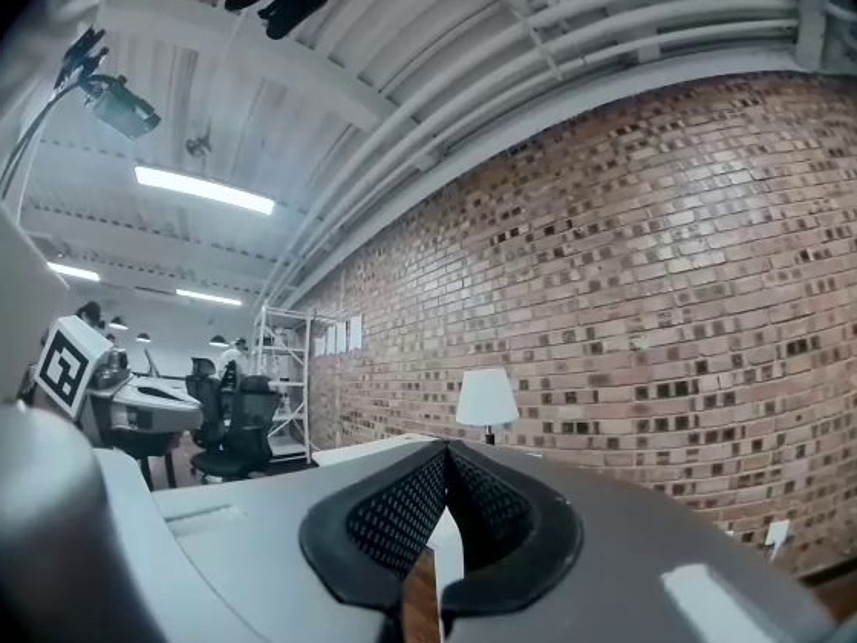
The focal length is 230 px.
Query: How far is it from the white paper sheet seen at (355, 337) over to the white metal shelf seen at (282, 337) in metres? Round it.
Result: 1.61
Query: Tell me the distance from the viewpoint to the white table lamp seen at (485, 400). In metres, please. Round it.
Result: 0.71
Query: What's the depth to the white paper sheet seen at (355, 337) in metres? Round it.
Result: 1.94
